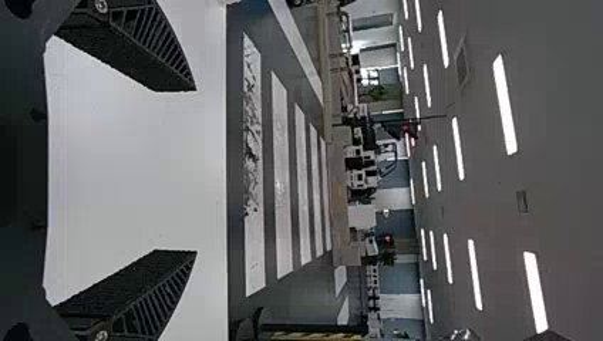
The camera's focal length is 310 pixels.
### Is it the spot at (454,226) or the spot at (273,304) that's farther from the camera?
the spot at (454,226)

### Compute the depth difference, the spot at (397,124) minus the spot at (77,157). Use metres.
6.15 metres

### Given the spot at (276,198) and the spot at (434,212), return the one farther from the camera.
the spot at (434,212)

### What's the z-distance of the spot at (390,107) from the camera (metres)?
12.87 metres

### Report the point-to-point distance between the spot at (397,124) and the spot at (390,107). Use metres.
6.79 metres

